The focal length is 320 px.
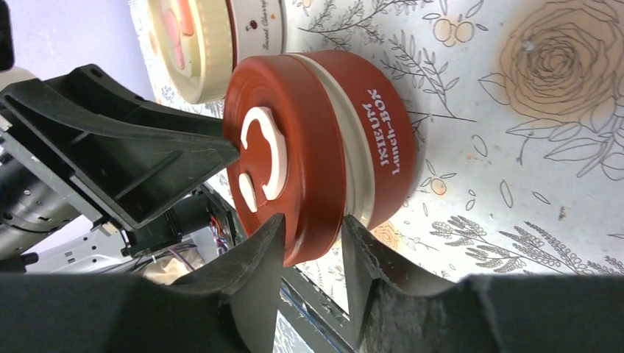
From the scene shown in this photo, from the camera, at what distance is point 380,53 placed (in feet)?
0.564

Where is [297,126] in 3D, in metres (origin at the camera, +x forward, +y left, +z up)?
(0.131, 0.007, 0.022)

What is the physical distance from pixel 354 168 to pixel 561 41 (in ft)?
0.289

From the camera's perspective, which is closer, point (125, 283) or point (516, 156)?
point (125, 283)

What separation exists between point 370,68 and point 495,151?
7.2 cm

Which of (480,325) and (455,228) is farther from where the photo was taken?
(455,228)

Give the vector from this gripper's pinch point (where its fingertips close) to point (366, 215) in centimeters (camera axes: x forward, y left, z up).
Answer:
(1.0, -2.6, 0.0)

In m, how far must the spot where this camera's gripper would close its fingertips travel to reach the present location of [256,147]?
0.051

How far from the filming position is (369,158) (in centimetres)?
14.8

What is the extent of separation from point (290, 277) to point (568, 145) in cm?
32.6

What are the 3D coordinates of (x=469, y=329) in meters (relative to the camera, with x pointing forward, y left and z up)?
(0.031, -0.015, -0.015)

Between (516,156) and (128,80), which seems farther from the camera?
(128,80)

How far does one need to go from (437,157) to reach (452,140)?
0.013 metres

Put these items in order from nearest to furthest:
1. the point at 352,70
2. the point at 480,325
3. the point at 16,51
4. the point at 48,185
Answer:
1. the point at 480,325
2. the point at 352,70
3. the point at 48,185
4. the point at 16,51

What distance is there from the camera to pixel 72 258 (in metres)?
0.441

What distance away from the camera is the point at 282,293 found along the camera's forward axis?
0.417m

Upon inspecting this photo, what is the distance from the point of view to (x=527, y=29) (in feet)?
0.379

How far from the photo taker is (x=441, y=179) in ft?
0.549

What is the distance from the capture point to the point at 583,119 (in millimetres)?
111

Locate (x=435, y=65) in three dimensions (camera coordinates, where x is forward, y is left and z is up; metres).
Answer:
(0.149, -0.057, 0.054)

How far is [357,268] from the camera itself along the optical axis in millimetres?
83

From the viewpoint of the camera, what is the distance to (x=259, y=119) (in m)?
0.155

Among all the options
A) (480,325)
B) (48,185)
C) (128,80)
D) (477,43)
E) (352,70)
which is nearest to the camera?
(480,325)

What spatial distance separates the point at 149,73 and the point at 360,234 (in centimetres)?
69.3

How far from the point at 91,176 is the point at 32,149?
0.034m

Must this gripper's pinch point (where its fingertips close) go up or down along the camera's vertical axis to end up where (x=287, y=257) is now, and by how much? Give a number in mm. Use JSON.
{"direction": "down", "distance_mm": 20}

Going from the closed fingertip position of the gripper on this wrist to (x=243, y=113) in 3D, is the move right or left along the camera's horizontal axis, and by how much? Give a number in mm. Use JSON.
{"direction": "left", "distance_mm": 39}
